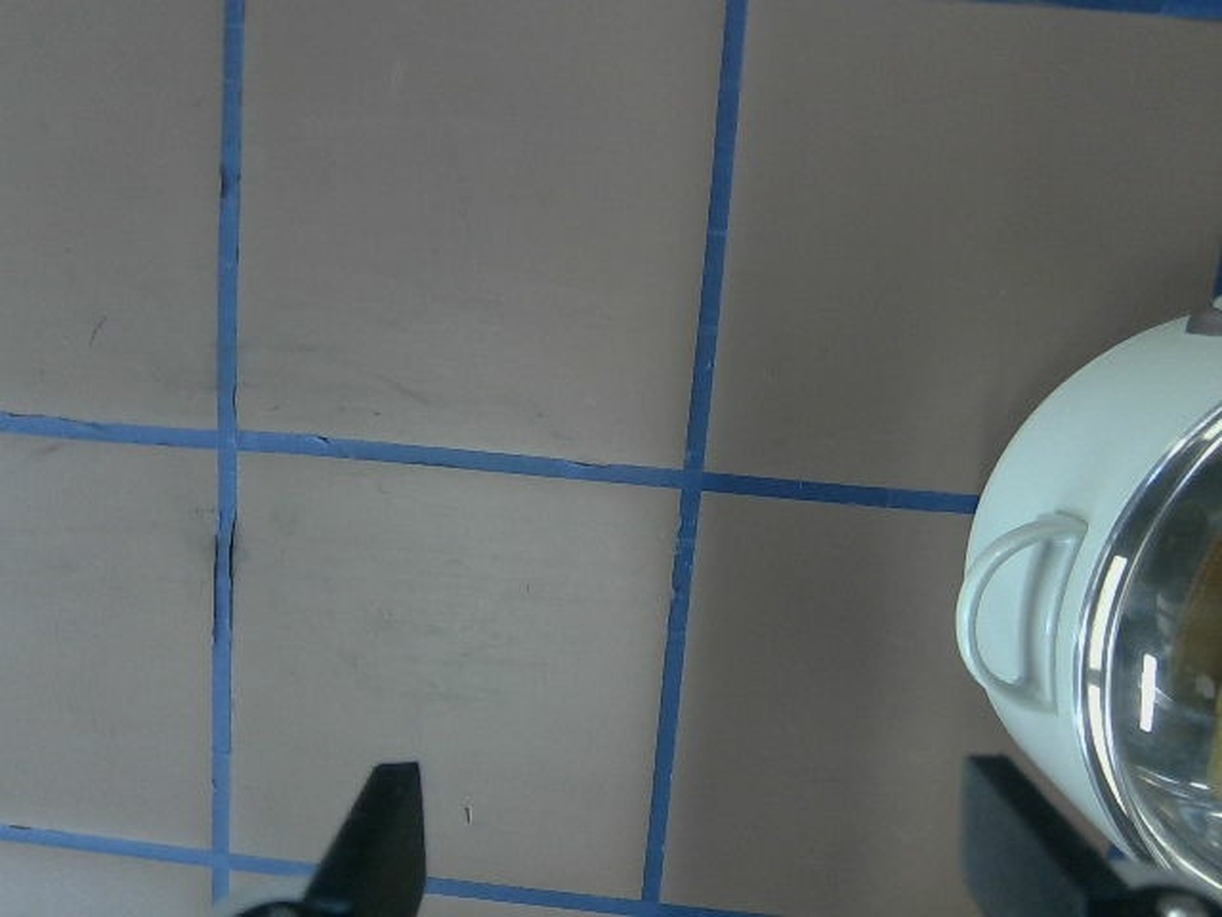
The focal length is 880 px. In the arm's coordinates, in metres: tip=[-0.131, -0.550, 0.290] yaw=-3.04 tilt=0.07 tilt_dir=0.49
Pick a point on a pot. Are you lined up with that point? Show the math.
Pot: at (1089, 612)
Going straight down, the gripper lands at: (680, 498)
Error right in the image ≈ 0.139 m
Error up in the image ≈ -0.015 m
Image right, in the arm's axes = (cos(yaw), sin(yaw)) = (cos(-3.04), sin(-3.04)) = (-0.995, -0.101)
Image up, in the arm's axes = (-sin(yaw), cos(yaw)) = (0.101, -0.995)
Move = error right × image right + error up × image up = 0.139 × (-0.995, -0.101) + (-0.015) × (0.101, -0.995) = (-0.140, 0.001) m
Target = tip + move = (-0.131, -0.550) + (-0.140, 0.001) = (-0.271, -0.549) m
Distance to move = √((-0.140)² + 0.001²) = 0.140 m
Lined up (within 0.02 m)? 0.140 ≥ 0.02, so no
